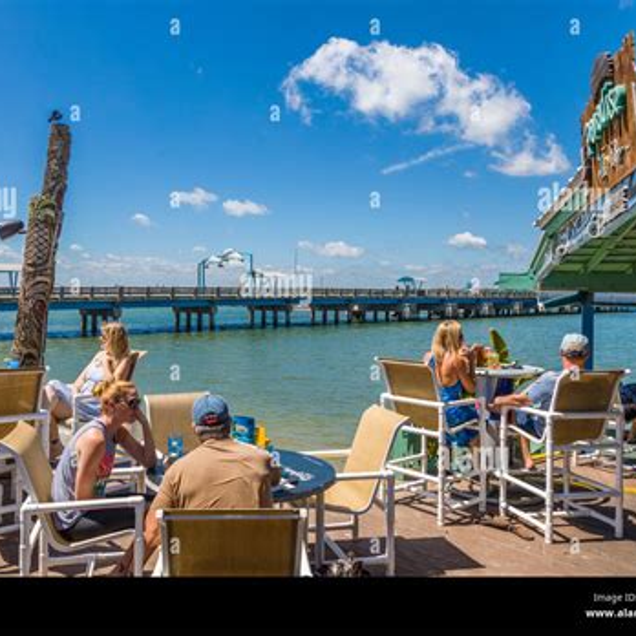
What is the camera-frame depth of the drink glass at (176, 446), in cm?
318.6
